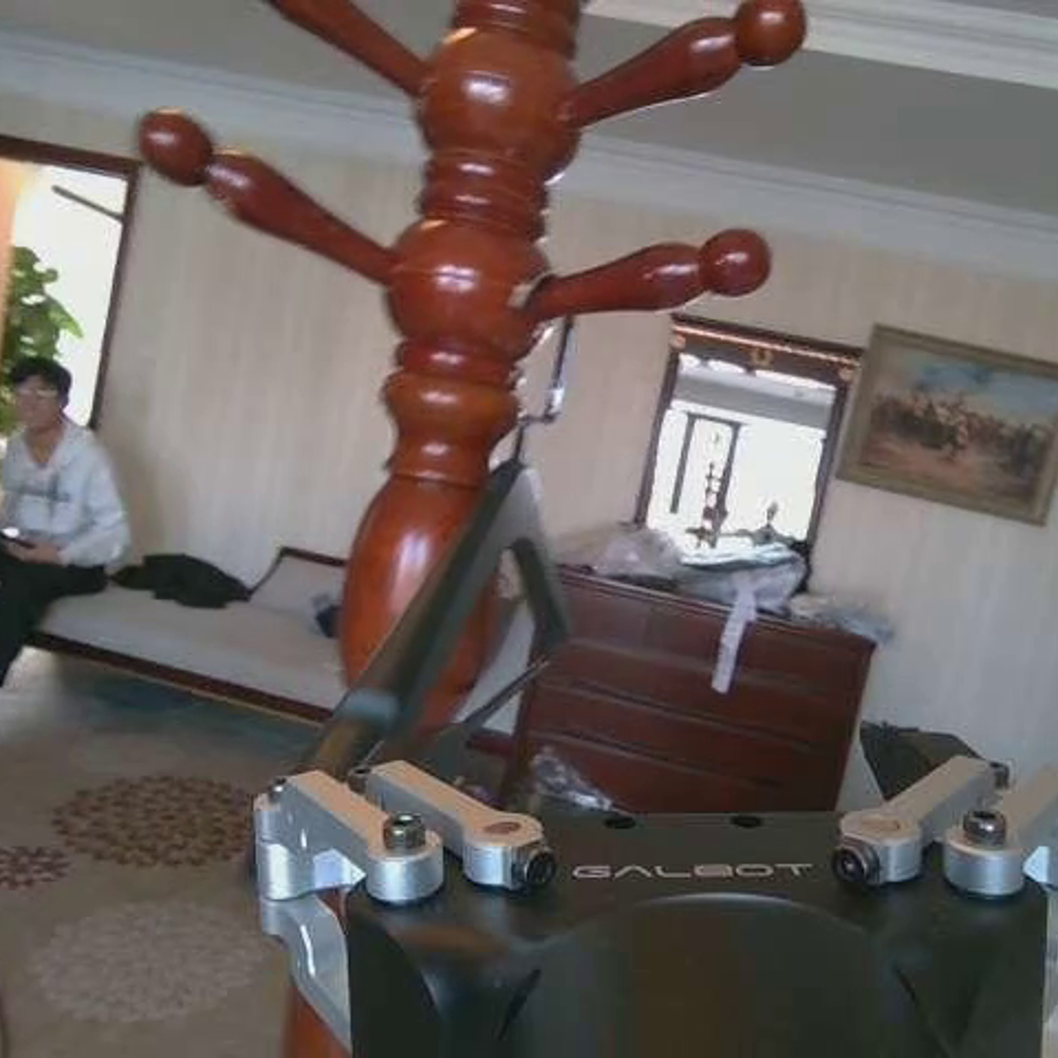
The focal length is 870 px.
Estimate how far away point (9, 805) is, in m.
2.410
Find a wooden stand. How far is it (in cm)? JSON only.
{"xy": [505, 109], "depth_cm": 41.6}
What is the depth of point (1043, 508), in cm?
334.0
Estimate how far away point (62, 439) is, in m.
3.057
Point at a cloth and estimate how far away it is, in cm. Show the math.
Pixel: (65, 505)
Opposite edges: (43, 541), (82, 429)
Apparent span = sqrt((82 - 43)**2 + (541 - 429)**2) = 119 px
Real span ~ 43.0 cm
Depth = focal length * real span / apparent span = 870 * 43.0 / 119 = 314.4 cm
